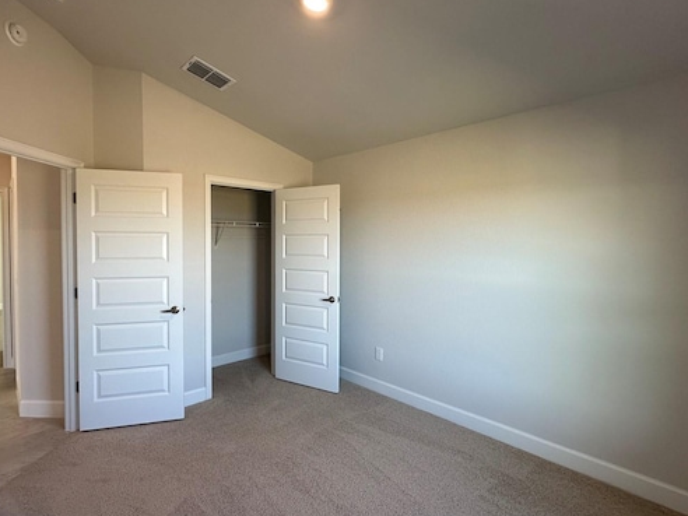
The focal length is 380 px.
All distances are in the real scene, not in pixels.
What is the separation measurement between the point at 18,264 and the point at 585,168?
4367 millimetres

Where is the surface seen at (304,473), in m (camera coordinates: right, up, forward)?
(-0.27, -1.40, 2.46)

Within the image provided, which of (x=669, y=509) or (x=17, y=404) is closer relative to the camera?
(x=669, y=509)

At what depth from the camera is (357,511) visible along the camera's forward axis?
2.14 m

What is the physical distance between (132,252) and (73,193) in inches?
24.7

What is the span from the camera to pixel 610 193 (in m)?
2.43

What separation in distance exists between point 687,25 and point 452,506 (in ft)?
8.91

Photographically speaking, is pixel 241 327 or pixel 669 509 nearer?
pixel 669 509

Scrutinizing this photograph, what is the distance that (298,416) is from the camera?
3.25 metres

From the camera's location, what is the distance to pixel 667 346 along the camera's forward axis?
2279 mm

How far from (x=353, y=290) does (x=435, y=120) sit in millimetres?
1851

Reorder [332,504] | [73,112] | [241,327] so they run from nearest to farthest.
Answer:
[332,504] < [73,112] < [241,327]

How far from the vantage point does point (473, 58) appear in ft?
7.44

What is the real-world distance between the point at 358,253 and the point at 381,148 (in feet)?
3.53

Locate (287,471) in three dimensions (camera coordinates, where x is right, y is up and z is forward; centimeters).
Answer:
(-38, -140, 246)

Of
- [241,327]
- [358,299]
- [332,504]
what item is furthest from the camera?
[241,327]

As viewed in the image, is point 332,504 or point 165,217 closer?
point 332,504

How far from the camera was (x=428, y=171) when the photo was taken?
3320mm

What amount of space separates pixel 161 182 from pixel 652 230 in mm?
3406

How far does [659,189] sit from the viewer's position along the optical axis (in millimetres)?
2270

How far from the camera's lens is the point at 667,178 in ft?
7.36

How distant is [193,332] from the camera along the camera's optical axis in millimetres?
3430

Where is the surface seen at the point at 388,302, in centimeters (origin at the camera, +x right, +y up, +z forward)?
(42, -43, 370)
